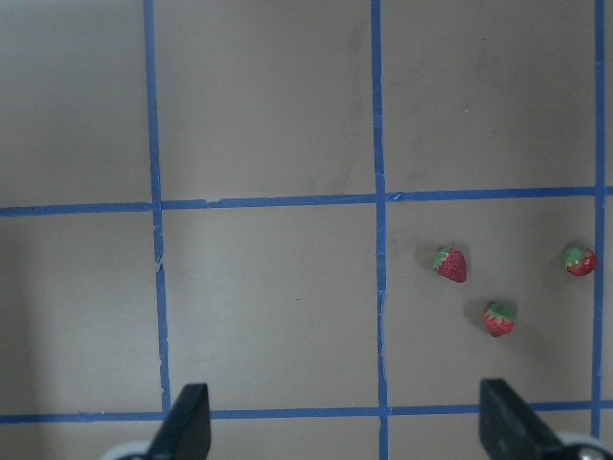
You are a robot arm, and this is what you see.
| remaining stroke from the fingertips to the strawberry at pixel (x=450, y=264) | 299mm |
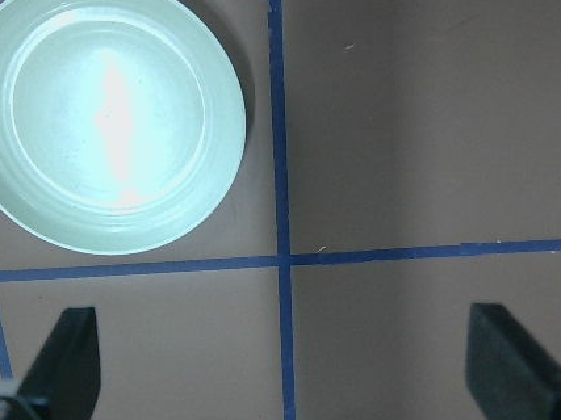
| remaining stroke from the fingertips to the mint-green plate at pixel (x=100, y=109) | 283mm |
